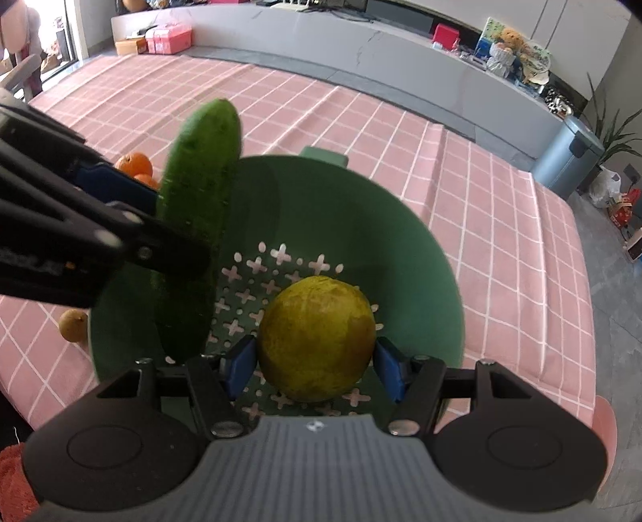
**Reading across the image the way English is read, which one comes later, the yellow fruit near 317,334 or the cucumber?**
the yellow fruit

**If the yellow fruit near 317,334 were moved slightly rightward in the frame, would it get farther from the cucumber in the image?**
yes

